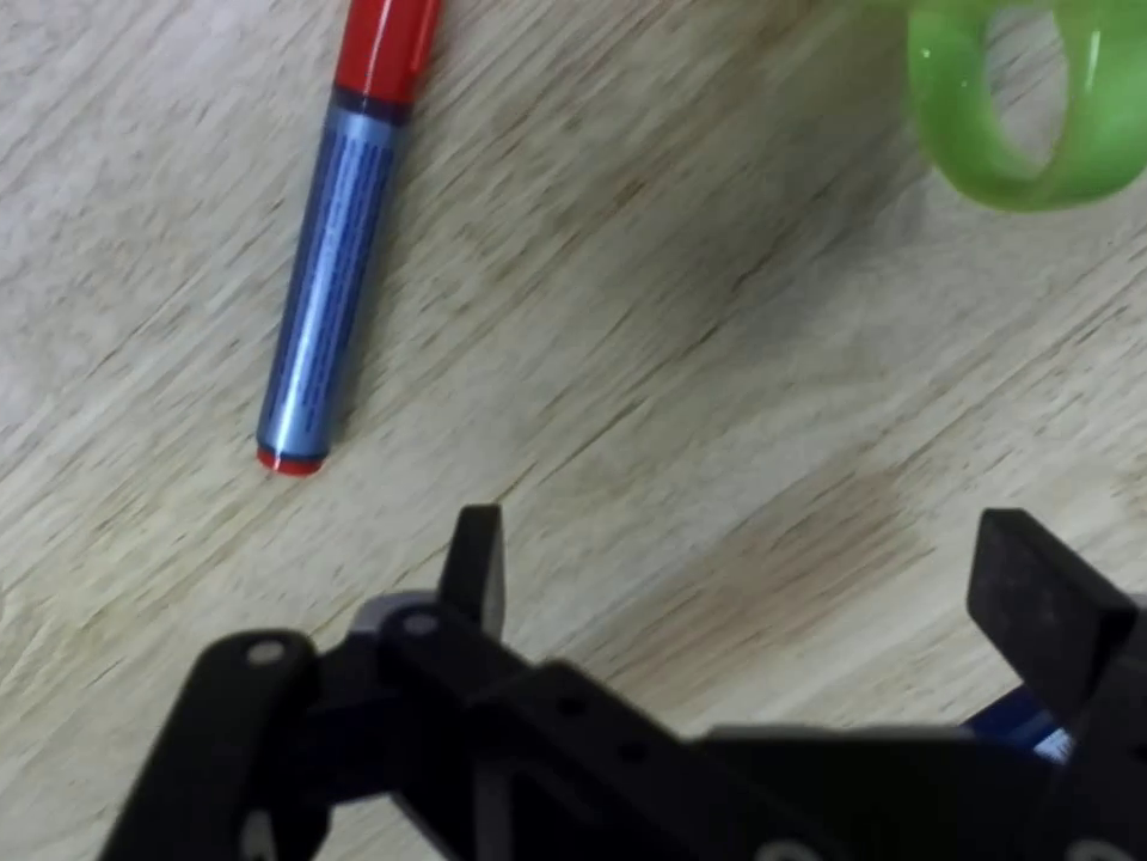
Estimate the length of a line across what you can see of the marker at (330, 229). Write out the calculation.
Physical span ≈ 1.6 cm
Endpoints: (303, 224), (373, 239)
Span in pixels = √((373 − 303)² + (239 − 224)²) = 72 px
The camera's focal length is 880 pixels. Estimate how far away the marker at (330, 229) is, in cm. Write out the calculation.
Depth = focal length × physical span ÷ span in pixels = 880 × 1.6 ÷ 72 = 19.6 cm
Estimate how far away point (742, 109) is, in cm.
21.2
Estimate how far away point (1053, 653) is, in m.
0.134
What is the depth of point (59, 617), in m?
0.251
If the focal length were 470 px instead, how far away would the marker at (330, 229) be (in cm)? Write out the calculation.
Depth = focal length × physical span ÷ span in pixels = 470 × 1.6 ÷ 72 = 10.4 cm
